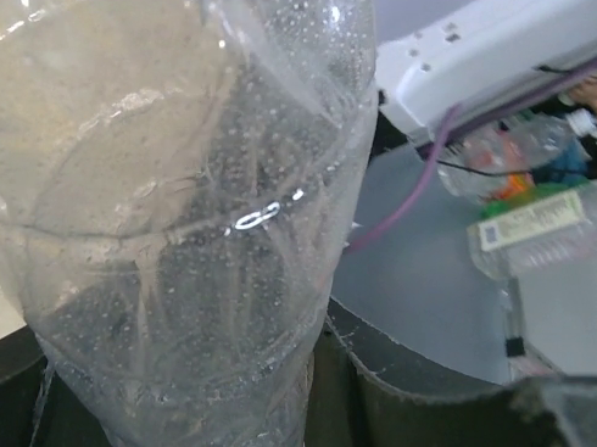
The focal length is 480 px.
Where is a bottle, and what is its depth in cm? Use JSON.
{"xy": [569, 225], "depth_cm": 63.3}
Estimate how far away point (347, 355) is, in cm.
8.1
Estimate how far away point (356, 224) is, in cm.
56.4
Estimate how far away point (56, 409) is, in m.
0.074
